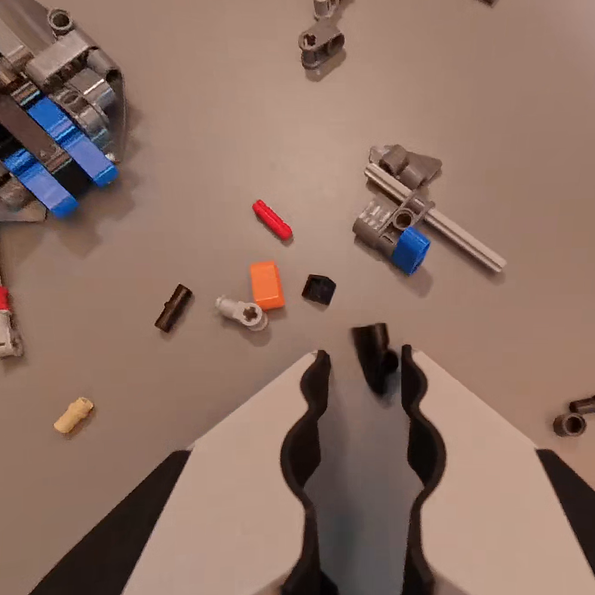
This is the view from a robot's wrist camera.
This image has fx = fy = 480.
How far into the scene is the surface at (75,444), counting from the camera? 16.2 centimetres
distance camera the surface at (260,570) 6.5 centimetres
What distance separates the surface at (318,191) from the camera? 17.5 centimetres
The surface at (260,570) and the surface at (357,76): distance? 16.8 centimetres
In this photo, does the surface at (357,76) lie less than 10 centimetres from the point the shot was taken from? no
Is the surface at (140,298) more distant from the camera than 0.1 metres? yes
